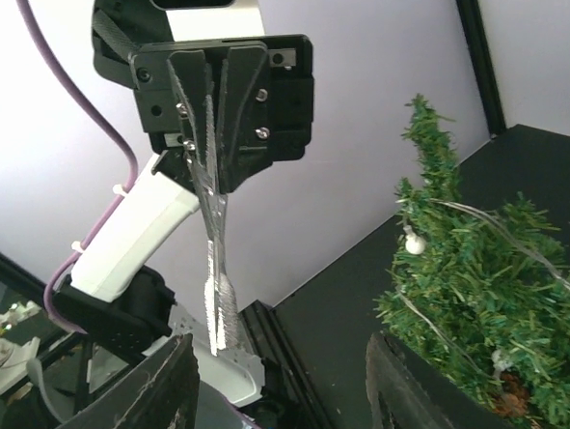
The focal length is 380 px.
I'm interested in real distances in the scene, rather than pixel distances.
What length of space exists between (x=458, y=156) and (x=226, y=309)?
0.955 metres

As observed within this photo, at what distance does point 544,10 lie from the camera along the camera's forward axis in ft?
2.187

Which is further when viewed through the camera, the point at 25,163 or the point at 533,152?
the point at 533,152

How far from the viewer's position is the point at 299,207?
0.859 m

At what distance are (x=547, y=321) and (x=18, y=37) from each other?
2.441ft

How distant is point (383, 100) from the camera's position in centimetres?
82.0

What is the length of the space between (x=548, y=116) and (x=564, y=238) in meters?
0.306

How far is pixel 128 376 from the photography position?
67 millimetres

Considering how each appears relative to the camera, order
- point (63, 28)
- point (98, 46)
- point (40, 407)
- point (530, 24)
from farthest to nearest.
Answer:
point (40, 407)
point (530, 24)
point (63, 28)
point (98, 46)

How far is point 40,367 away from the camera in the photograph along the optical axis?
3.759 feet

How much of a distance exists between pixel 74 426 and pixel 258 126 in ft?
0.556

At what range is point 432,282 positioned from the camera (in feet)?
0.860

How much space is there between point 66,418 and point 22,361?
1.070 feet

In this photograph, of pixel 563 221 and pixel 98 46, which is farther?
pixel 563 221

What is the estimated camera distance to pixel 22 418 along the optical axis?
1.147 meters

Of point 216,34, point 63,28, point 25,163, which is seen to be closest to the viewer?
point 216,34

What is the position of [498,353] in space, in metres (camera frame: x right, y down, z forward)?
(0.178, 0.116, 0.317)

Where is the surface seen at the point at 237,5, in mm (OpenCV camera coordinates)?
(-24, -106, 191)

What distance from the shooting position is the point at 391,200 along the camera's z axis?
37.10 inches

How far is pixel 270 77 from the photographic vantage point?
7.63 inches

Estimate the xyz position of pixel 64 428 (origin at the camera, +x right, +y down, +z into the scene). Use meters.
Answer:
(-0.031, 0.030, 0.051)

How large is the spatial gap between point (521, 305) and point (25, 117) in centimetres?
71.8

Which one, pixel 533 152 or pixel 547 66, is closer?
pixel 547 66
